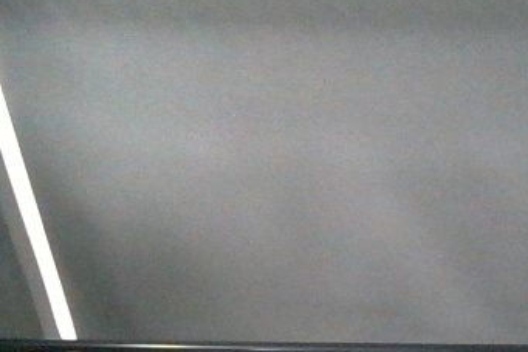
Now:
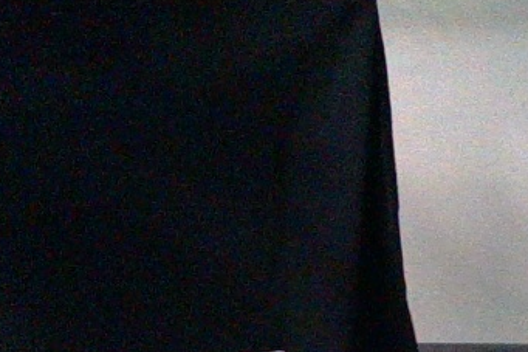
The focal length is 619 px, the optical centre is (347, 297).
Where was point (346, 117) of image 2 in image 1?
moved
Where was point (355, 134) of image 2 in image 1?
moved
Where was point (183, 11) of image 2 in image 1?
moved
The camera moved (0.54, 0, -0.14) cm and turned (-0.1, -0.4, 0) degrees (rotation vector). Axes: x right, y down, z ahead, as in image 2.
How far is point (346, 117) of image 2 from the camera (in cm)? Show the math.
Match in image 1: it moved, so can't triangulate
Depth by eye ~ 29.8 cm
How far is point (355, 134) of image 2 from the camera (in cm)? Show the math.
Match in image 1: it moved, so can't triangulate
Depth by eye ~ 30.3 cm
